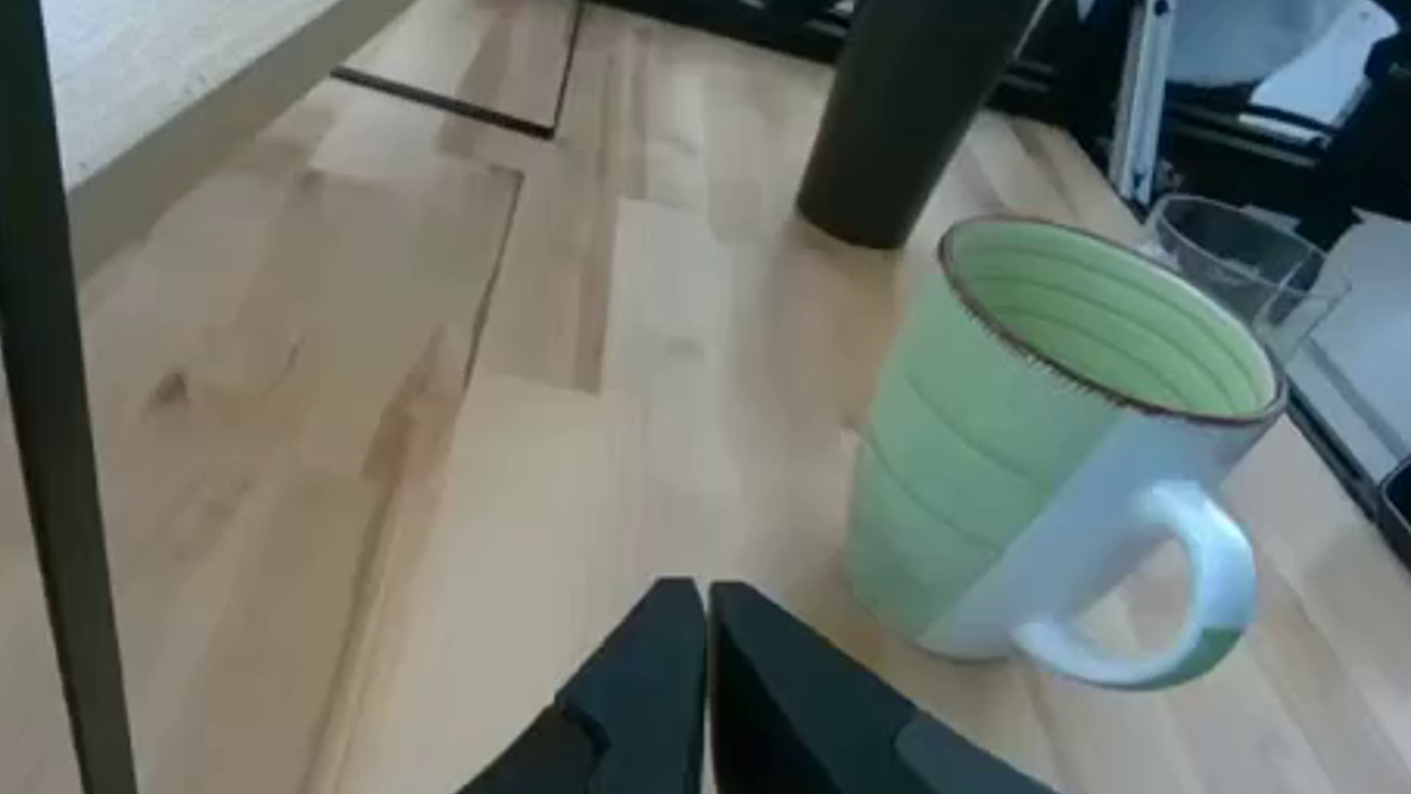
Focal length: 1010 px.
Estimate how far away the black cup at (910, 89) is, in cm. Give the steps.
Physical size ≈ 6.4 cm
Edge pixels: (839, 66), (976, 110)
Size in pixels = sqrt((976 - 839)^2 + (110 - 66)^2) = 144 px
Distance from the camera = focal length * physical size / size in pixels = 1010 * 6.4 / 144 = 44.9 cm
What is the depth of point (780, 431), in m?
0.322
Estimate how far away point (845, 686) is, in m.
0.078
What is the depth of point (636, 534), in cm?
27.2
